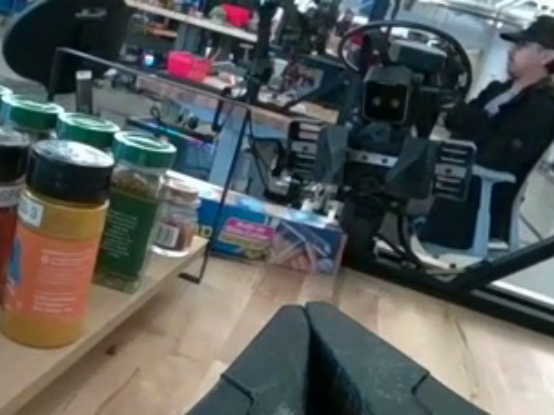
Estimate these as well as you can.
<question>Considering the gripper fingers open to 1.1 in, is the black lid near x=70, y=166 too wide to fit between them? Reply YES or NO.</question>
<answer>YES</answer>
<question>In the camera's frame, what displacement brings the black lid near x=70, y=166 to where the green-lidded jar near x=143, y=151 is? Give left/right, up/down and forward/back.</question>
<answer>0.7 in right, 0.8 in up, 4.1 in forward</answer>
